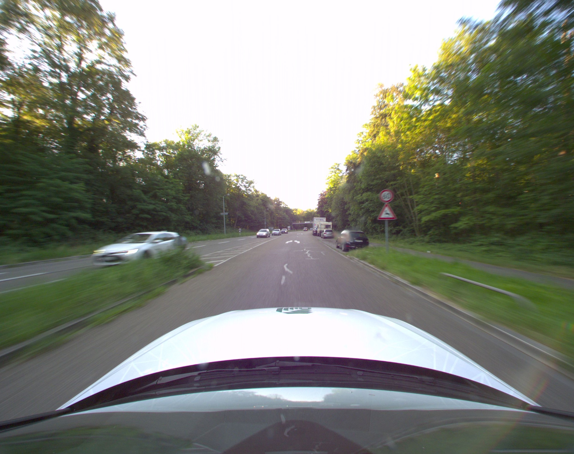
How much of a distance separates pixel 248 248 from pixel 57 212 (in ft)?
49.6

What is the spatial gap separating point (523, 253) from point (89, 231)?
3161 cm

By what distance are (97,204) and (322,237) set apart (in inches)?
1153

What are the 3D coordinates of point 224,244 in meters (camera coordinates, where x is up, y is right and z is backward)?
(-1.90, -6.93, -22.33)

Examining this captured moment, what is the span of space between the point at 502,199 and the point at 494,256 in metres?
5.14

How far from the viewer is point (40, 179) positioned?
1720cm

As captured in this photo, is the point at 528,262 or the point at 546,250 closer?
the point at 528,262

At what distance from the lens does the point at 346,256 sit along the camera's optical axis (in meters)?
11.5

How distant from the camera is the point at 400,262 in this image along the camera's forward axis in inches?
292

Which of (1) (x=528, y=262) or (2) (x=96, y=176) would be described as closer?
(1) (x=528, y=262)

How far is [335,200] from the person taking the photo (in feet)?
135

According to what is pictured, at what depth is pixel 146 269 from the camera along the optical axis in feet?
18.4

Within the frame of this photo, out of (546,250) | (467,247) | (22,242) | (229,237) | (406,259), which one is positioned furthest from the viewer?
(229,237)

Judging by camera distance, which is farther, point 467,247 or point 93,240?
point 93,240

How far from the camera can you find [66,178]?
17365mm

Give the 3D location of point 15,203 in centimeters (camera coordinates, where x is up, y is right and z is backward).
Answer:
(161, -2022, -1577)

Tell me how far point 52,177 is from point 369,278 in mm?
24078

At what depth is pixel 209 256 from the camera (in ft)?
39.8

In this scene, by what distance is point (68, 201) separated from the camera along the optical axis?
18365 millimetres

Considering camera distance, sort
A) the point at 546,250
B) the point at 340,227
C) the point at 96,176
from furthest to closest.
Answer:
the point at 340,227, the point at 96,176, the point at 546,250

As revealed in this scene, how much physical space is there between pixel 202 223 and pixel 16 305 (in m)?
41.4

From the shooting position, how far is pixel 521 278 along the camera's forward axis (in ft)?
16.9

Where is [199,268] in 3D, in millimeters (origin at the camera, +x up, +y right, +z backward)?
(-1530, -3314, -7790)
